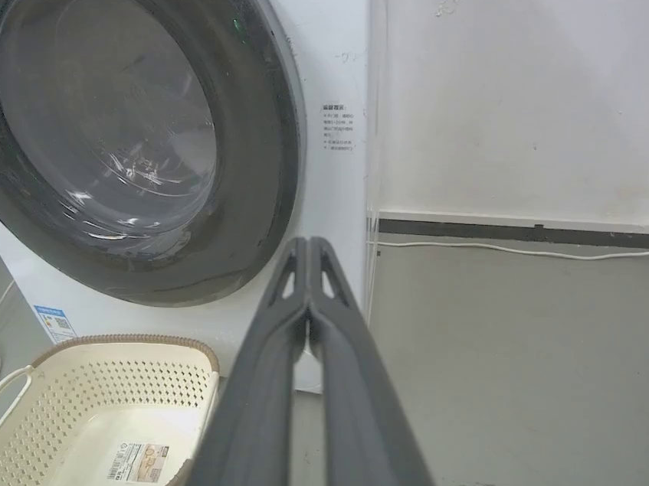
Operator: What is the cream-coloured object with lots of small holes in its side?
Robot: A plastic basket
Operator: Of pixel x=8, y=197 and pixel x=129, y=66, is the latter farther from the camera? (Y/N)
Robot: N.
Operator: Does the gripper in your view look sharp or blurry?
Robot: Somewhat blurry
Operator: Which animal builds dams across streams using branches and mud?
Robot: The beaver
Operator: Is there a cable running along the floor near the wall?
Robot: Yes, a thin white cable runs along the floor by the wall.
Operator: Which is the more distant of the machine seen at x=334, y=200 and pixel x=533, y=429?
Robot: Pixel x=533, y=429 is deeper.
